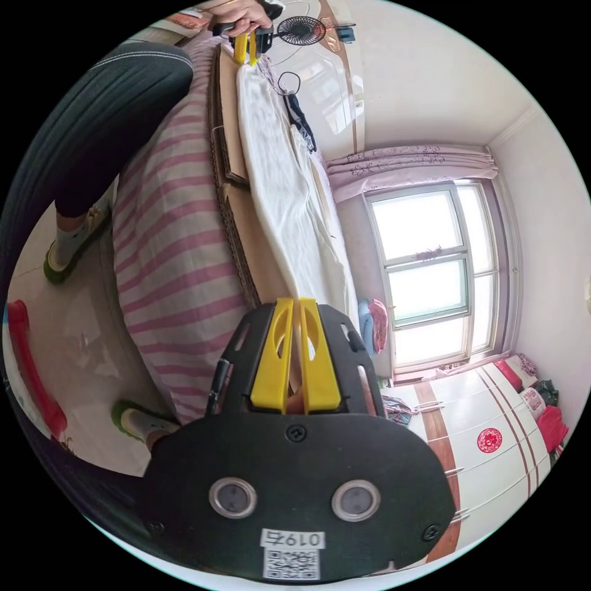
<question>Tell me: the surface at 404,210 or the surface at 401,335, which is nearer the camera? Format: JSON</question>
<answer>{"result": "surface at 404,210"}</answer>
<question>How far does the surface at 395,311 sit from the surface at 433,413 (feet)? Roughly is fine. Format: JSON</question>
<answer>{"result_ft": 6}</answer>
<question>Can you tell how far the surface at 395,311 is from the camera (feet)? Roughly is fine. Format: JSON</question>
<answer>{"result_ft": 9}</answer>
<question>What is the distance between the camera and the surface at 421,191 (feet)? Roughly is fine. Format: JSON</question>
<answer>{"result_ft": 7}</answer>
